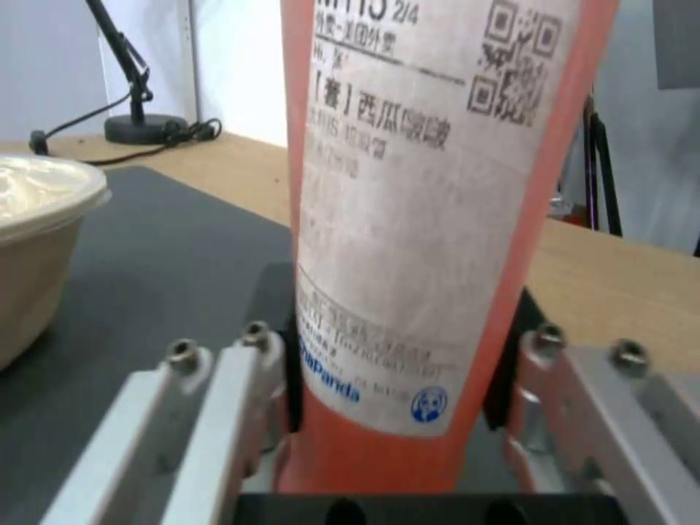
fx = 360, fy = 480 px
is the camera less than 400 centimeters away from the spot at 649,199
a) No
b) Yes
b)
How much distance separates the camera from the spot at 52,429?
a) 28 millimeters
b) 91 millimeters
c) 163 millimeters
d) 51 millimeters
c)
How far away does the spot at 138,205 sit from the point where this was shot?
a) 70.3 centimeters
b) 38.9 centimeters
b)
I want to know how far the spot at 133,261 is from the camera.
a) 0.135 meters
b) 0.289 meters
b)
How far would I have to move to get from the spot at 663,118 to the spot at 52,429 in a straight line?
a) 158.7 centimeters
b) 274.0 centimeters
b)
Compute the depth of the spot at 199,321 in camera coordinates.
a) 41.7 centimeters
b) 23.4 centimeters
b)
